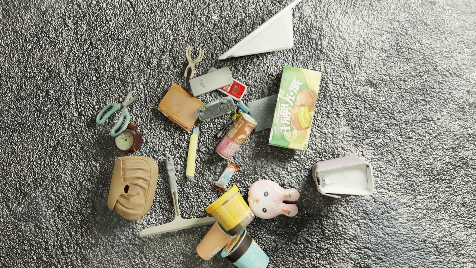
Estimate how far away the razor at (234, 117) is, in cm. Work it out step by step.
Opposite edges: (242, 102), (217, 138)
Real size across the view ≈ 13.9 cm
Size in the image = √((242 − 217)² + (138 − 102)²) = 44 px
Focal length ≈ 340 px
Depth = focal length × real size / size in the image = 340 × 13.9 / 44 = 107.4 cm
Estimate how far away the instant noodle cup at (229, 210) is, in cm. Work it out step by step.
Opposite edges: (219, 196), (244, 227)
Real size across the view ≈ 12.2 cm
Size in the image = √((244 − 219)² + (227 − 196)²) = 40 px
Depth = focal length × real size / size in the image = 340 × 12.2 / 40 = 103.7 cm
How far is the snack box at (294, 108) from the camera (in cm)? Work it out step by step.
Opposite edges: (302, 68), (287, 147)
Real size across the view ≈ 24.0 cm
Size in the image = √((302 − 287)² + (147 − 68)²) = 80 px
Depth = focal length × real size / size in the image = 340 × 24.0 / 80 = 102.0 cm
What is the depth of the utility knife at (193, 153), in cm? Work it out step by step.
Opposite edges: (194, 127), (189, 179)
Real size across the view ≈ 17.0 cm
Size in the image = √((194 − 189)² + (179 − 127)²) = 52 px
Depth = focal length × real size / size in the image = 340 × 17.0 / 52 = 111.2 cm
